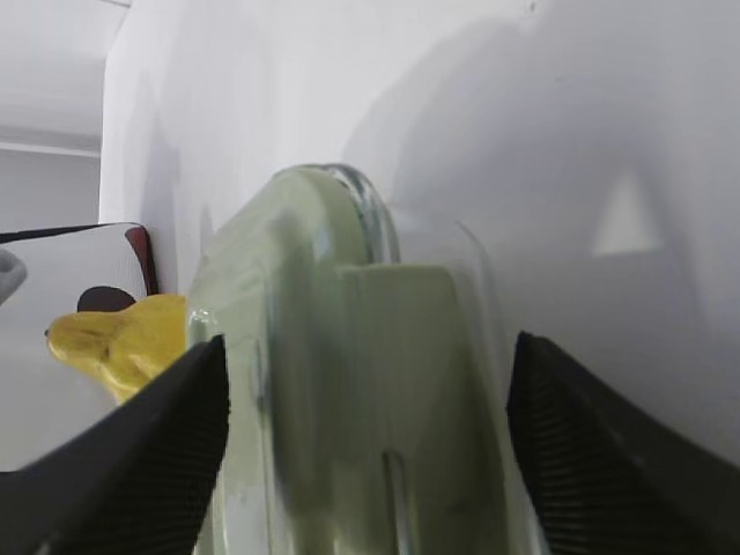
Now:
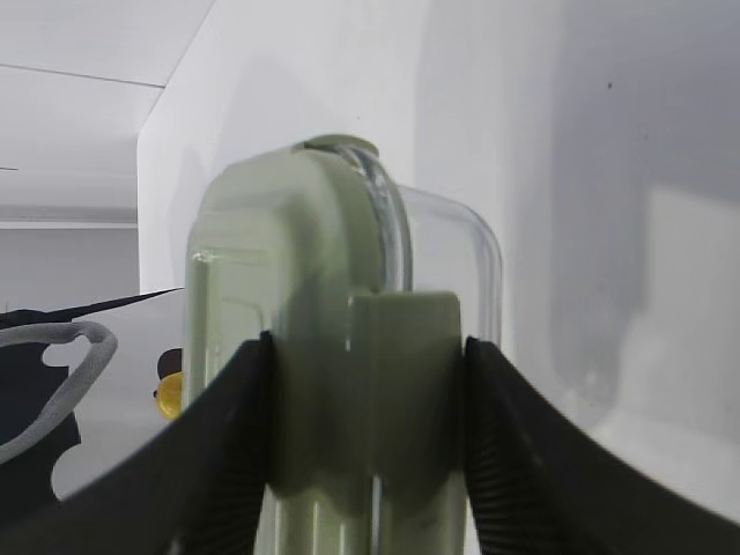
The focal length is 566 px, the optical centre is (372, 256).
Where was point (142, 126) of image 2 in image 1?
[110, 48]
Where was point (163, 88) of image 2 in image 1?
[128, 7]
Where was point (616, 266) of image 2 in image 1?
[510, 244]
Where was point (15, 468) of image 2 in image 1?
out of view
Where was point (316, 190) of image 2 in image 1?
moved
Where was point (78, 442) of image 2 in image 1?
out of view
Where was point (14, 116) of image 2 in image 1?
out of view
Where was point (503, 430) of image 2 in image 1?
on the gripper
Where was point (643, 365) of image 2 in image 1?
hidden
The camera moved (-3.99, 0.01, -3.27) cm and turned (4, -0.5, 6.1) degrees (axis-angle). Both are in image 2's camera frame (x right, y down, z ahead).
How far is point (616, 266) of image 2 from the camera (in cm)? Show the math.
Match in image 1: (510, 244)
Lens distortion: small
Corrected for the turn = (510, 244) rotated by (-4, 0.5, -6.1) degrees = (515, 269)
Shift in x = 515 - 616 = -101 px
Pixels from centre = 515 - 372 = 143 px
Depth = (focal length · move right - pixels from centre · move ahead) / shift = (566 · (-3.99) - 143 · (-3.27)) / (-101) = (-2258.34 - (-467.61)) / (-101) = -1790.73 / (-101) = 17.7 cm
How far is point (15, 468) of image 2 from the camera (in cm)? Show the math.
Match in image 1: out of view, so can't triangulate
Depth ≈ 35.2 cm
